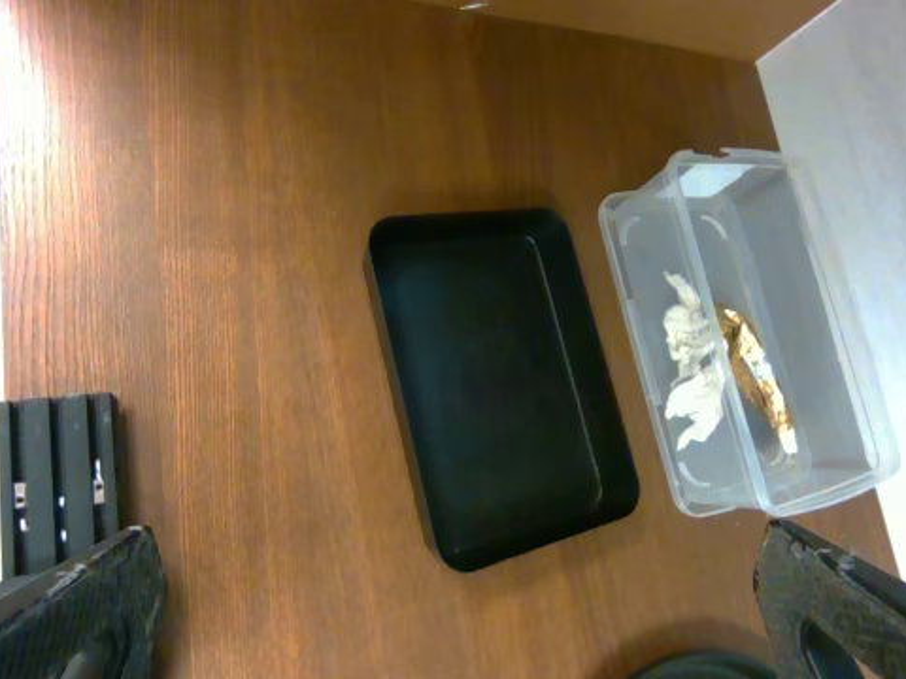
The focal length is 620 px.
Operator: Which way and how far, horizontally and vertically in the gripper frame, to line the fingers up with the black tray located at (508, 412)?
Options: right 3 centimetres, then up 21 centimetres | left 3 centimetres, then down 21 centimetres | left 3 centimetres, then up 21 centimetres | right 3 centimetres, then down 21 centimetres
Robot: right 3 centimetres, then down 21 centimetres
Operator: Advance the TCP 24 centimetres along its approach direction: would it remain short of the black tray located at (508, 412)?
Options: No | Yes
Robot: Yes
